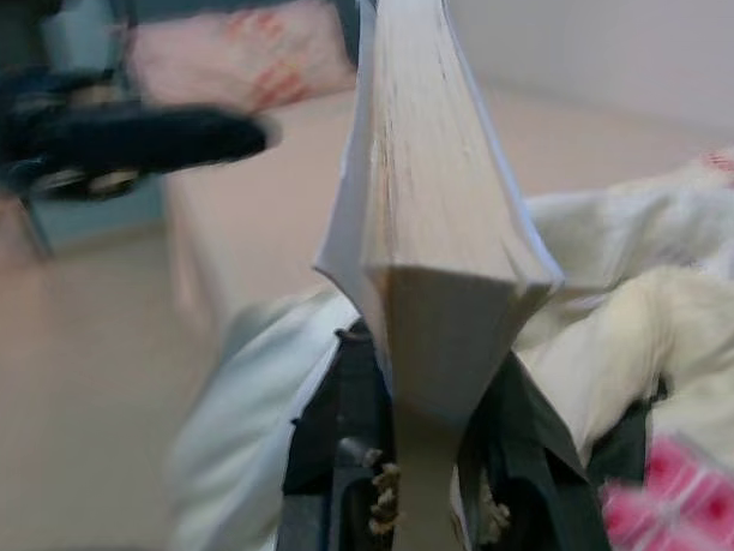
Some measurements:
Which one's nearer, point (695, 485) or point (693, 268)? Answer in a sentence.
The nearer to the camera, of point (695, 485) and point (693, 268), is point (695, 485).
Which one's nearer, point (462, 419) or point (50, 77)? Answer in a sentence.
The nearer to the camera, of point (462, 419) and point (50, 77), is point (462, 419).
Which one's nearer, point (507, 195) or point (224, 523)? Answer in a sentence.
The nearer to the camera, of point (507, 195) and point (224, 523), is point (507, 195).
